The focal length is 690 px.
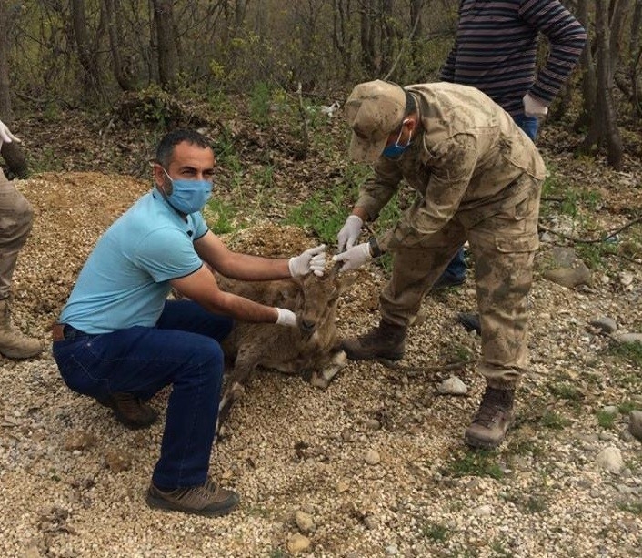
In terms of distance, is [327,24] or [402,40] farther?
[327,24]

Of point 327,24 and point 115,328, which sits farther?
point 327,24

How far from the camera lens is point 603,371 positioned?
470cm

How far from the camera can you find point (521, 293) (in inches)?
151

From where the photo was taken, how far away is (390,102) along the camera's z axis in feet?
10.6

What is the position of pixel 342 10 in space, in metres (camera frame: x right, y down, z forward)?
(0.40, -5.08, 13.02)

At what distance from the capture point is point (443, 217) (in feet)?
11.6

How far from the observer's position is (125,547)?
312cm

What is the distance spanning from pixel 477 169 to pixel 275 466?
75.5 inches

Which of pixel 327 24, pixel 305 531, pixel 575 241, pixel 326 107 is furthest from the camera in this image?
pixel 327 24

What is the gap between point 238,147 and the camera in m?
8.09

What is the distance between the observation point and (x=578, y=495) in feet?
11.5

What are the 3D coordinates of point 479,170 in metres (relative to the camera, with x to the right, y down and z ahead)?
(0.84, -0.57, 3.64)

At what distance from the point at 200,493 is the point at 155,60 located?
9.56 m

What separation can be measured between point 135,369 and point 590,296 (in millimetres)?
3941

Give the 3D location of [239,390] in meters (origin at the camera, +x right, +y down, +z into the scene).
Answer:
(-0.47, 0.65, 4.01)

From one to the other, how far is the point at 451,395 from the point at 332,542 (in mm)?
1481

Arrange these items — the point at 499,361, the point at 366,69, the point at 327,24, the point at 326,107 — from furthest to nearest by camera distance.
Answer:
1. the point at 327,24
2. the point at 366,69
3. the point at 326,107
4. the point at 499,361

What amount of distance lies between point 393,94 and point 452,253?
1346mm

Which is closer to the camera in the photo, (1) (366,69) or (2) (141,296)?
(2) (141,296)

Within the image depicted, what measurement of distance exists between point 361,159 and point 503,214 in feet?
2.93

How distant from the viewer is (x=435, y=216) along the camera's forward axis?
3516 millimetres

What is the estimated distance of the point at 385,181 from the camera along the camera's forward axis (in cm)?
420
